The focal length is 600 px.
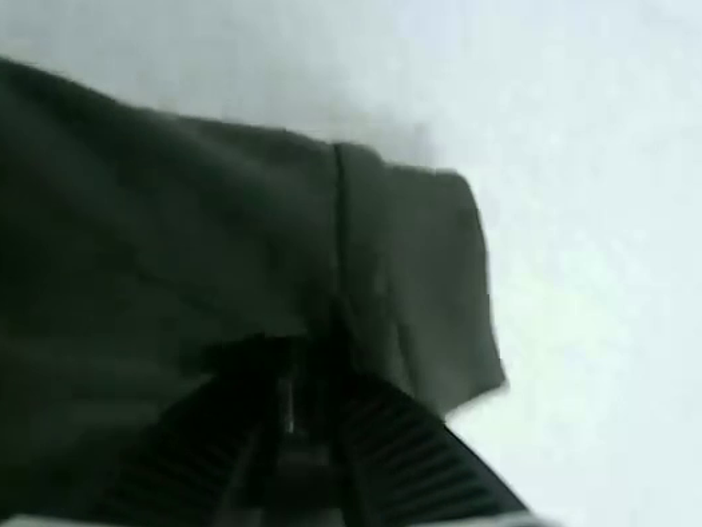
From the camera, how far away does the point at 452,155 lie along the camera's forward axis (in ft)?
0.39

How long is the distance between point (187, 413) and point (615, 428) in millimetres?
99

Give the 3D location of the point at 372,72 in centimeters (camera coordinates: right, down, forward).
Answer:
(0.4, -3.6, 11.4)

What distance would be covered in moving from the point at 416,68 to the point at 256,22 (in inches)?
1.21

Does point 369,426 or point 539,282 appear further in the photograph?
point 539,282

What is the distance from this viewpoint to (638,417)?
0.464ft

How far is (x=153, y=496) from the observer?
8.5 centimetres

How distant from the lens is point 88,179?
0.11 meters

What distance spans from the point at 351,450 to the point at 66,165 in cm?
7.2

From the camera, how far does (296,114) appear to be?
0.12 metres

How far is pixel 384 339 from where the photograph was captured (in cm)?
12.3

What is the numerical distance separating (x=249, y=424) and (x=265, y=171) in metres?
0.05

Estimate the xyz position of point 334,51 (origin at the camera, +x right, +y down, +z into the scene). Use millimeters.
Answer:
(-3, -39, 113)

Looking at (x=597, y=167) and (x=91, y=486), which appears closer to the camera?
(x=91, y=486)

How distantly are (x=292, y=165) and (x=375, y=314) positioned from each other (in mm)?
34

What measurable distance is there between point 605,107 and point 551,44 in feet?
0.05

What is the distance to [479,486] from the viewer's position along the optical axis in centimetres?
8.9

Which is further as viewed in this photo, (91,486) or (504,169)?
(504,169)

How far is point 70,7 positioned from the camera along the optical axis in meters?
0.11

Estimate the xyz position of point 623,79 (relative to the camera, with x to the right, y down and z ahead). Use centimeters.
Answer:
(5.2, -3.5, 11.6)

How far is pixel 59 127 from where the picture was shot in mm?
109
